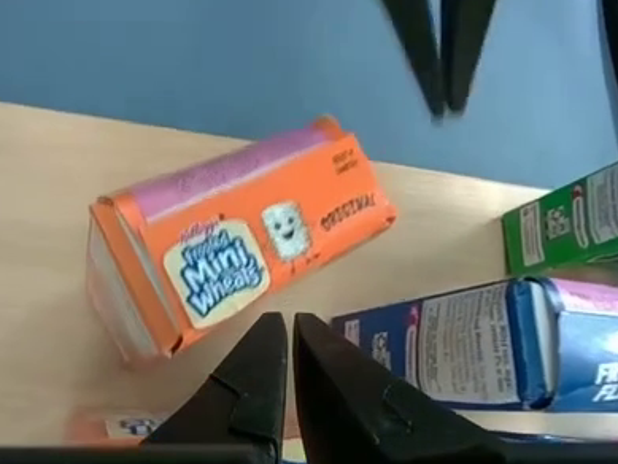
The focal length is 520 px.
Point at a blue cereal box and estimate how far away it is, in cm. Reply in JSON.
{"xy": [529, 344], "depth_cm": 14.9}
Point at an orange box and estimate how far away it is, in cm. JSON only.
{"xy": [208, 234], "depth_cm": 11.8}
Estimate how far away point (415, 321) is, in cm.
19.6
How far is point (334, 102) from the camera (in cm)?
35.4
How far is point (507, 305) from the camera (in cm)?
15.5
